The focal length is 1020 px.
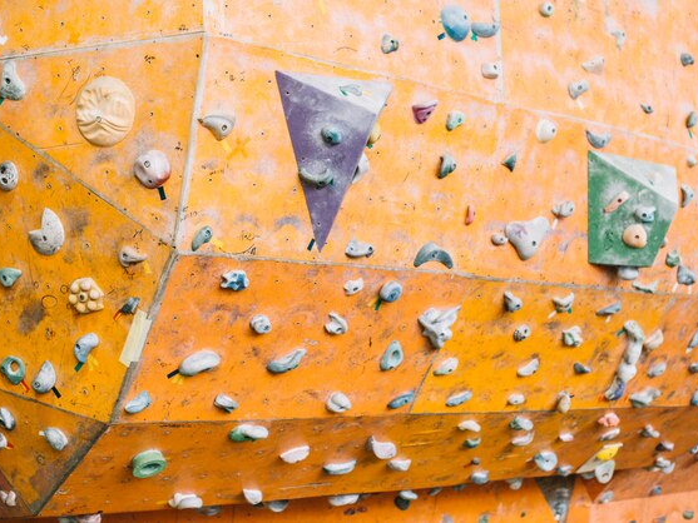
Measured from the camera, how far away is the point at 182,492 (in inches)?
140

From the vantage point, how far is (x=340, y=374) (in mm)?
3425

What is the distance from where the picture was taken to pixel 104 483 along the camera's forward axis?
132 inches

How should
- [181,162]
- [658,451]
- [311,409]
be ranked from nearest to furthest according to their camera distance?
[181,162] < [311,409] < [658,451]

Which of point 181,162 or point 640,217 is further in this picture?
point 640,217

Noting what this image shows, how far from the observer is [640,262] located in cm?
384

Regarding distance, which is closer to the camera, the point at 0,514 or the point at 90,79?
the point at 90,79

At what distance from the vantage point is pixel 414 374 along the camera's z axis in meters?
3.61

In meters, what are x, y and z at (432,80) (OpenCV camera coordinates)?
(0.27, -0.57, 3.23)

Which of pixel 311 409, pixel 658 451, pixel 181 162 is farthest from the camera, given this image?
pixel 658 451

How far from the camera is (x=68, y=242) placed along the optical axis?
2984 millimetres

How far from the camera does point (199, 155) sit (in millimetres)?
2856

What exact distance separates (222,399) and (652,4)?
7.34ft

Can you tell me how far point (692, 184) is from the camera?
3958 mm

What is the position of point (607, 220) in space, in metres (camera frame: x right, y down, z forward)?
(0.95, -0.15, 3.72)

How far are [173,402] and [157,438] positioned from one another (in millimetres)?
172

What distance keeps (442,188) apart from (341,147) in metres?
0.44

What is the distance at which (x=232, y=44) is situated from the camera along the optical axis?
9.41 ft

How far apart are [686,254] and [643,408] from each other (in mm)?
763

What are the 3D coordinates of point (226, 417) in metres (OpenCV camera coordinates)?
(-0.40, 0.50, 3.29)

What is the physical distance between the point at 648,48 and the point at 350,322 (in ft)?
5.29

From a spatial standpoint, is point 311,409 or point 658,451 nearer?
point 311,409

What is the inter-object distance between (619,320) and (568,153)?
0.79 m
